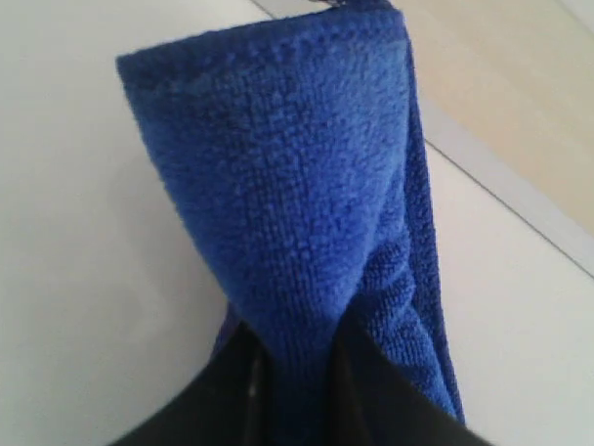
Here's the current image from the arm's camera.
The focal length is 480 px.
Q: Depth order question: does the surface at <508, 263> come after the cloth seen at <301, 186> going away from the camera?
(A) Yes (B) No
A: (A) Yes
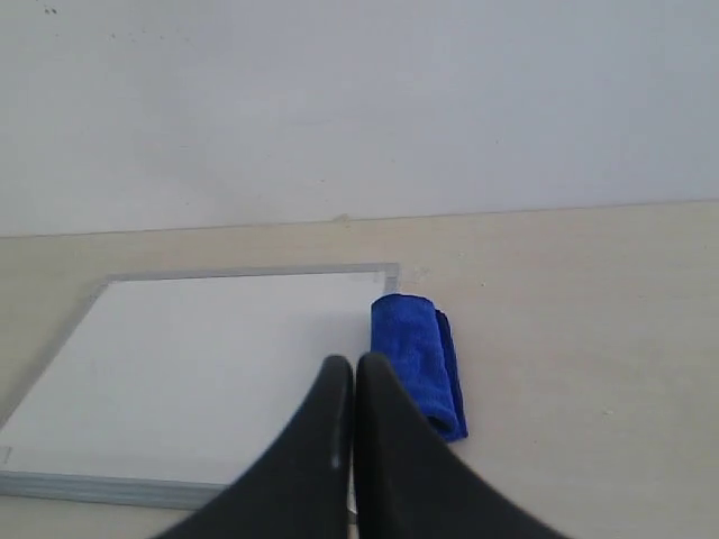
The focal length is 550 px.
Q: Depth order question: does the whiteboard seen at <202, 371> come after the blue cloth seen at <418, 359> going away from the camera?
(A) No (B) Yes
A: (B) Yes
